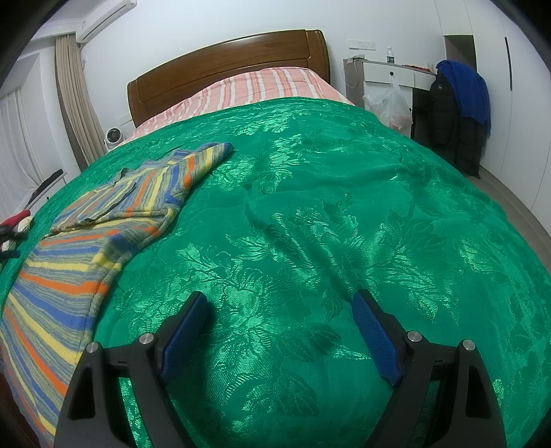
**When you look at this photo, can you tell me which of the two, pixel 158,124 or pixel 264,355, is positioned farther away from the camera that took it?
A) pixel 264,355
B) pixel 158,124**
B) pixel 158,124

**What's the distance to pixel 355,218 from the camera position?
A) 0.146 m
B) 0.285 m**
A) 0.146 m

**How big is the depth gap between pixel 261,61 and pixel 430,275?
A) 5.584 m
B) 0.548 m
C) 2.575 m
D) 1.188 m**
D) 1.188 m

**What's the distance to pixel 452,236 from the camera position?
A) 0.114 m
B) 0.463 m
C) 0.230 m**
A) 0.114 m

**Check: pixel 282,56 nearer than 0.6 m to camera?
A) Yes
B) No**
B) No

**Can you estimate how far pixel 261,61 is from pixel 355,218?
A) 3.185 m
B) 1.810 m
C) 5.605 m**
B) 1.810 m

